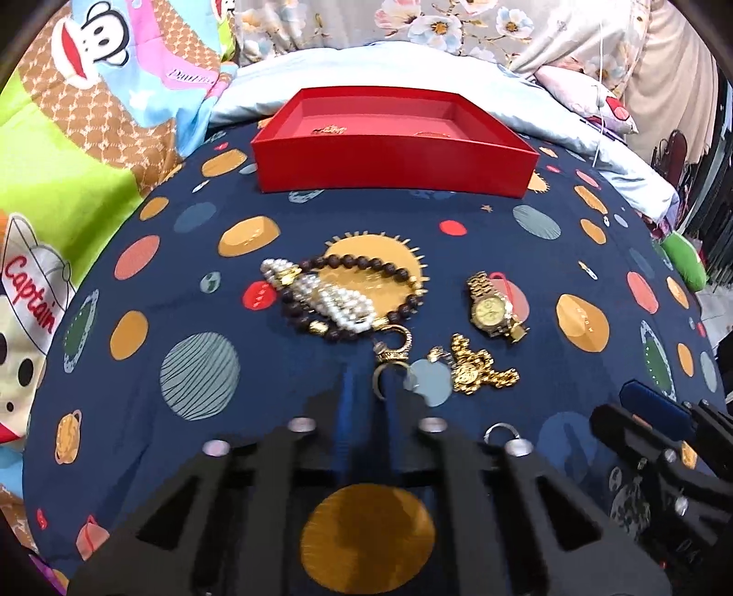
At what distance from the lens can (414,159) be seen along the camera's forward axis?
20.0 centimetres

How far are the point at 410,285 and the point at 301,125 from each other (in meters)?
0.305

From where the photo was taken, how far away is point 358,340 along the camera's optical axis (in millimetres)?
140

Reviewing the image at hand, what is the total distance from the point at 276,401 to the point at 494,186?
23.5 centimetres

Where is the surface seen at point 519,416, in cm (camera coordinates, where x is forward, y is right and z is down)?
(11.6, 7.5, 5.8)

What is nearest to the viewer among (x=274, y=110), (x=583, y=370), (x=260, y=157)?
(x=583, y=370)

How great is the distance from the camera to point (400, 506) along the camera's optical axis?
0.092m

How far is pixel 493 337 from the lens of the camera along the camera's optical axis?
0.463 feet

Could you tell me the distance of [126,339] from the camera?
0.130 meters

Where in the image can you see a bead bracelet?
(362, 294)

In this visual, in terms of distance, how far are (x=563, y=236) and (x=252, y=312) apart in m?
0.252

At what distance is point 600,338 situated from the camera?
0.141 m

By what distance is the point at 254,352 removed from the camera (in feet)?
0.437

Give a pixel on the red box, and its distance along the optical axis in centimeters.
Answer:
(394,151), 19.5 centimeters

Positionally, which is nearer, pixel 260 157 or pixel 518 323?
pixel 518 323

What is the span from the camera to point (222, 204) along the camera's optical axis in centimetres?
21.3

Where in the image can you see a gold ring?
(383, 383)

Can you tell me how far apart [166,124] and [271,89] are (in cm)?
19.8

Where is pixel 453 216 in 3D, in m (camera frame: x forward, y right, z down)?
(0.205, 0.067, -0.063)

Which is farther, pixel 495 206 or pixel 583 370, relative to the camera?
pixel 495 206
